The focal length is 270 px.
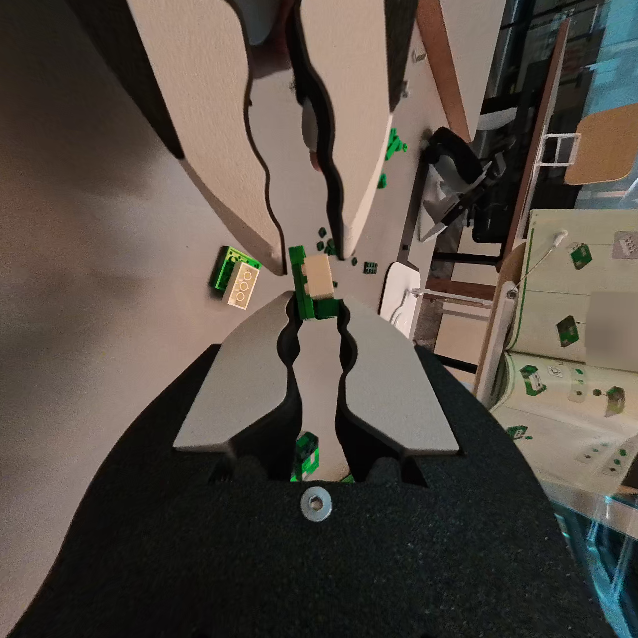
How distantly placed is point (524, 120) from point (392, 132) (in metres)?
1.753

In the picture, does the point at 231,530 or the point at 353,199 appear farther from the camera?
the point at 353,199

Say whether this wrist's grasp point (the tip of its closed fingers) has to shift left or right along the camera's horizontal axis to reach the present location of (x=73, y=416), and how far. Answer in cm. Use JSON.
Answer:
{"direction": "left", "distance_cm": 13.5}

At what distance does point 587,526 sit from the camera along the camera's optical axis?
4.497 meters

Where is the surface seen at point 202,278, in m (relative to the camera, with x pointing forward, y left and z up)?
(0.189, 0.082, 0.028)

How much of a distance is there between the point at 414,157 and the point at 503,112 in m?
2.142

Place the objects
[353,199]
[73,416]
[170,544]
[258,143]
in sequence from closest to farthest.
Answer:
[170,544] → [353,199] → [73,416] → [258,143]

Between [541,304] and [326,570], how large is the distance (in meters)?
0.414

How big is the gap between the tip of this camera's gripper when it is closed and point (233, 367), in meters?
0.070

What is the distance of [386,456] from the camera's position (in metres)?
0.065

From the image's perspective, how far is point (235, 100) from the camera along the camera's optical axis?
0.080m

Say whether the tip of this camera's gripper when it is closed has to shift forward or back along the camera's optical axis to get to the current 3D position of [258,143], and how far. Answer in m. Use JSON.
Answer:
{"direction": "forward", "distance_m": 0.058}

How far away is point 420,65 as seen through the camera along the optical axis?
0.369m

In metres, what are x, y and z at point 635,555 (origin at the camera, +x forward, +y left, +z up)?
(3.659, -4.331, -3.227)

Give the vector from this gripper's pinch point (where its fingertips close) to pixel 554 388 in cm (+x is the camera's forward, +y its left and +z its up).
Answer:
(18.7, -29.0, -9.5)

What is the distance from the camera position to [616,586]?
12.412 feet

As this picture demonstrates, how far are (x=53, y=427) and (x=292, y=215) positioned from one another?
0.712 feet

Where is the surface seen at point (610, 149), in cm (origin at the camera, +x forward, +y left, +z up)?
(128.9, -140.3, 81.7)

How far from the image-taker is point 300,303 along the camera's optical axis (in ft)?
0.375

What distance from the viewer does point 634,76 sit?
2.811m

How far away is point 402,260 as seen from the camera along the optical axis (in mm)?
467

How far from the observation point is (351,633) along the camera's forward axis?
1.44 inches

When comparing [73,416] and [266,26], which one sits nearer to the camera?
[266,26]

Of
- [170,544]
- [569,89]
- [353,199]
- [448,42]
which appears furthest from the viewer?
[569,89]

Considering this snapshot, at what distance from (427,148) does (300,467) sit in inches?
19.80

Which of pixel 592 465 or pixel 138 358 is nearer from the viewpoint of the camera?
pixel 138 358

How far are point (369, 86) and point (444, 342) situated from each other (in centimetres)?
400.3
